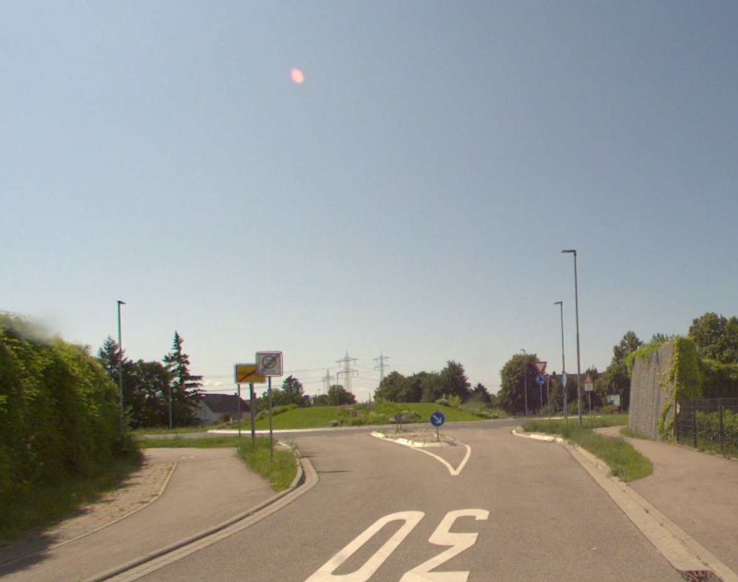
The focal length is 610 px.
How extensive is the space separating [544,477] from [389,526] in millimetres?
5301

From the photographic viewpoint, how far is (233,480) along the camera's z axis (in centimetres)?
1566

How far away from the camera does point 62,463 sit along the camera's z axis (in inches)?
717

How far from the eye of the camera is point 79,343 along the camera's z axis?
86.4 feet

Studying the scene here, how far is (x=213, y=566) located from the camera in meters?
6.76

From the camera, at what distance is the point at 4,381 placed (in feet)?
45.4

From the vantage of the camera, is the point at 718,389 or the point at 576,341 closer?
the point at 576,341

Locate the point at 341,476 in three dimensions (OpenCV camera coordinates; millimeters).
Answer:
(-597, 4391, 15022)

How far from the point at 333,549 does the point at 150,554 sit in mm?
2212

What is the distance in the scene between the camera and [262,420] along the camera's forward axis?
52365mm

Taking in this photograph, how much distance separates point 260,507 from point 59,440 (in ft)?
27.2

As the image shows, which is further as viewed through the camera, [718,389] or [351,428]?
[351,428]

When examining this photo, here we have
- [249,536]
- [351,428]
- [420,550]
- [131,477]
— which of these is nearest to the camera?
[420,550]

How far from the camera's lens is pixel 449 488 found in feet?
35.9

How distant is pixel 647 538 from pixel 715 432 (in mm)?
11659

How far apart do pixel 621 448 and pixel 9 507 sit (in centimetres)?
1309

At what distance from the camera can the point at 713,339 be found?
6442 cm

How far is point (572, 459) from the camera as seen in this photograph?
609 inches

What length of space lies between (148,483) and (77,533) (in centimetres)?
752

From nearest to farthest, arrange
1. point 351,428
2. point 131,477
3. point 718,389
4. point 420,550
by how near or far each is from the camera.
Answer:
point 420,550, point 131,477, point 718,389, point 351,428

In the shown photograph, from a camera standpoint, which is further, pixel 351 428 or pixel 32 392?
pixel 351 428

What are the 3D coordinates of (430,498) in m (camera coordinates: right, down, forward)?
(1.02, 3.43, 10.13)

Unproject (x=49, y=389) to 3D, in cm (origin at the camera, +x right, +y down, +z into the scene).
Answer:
(-763, 267, 1818)
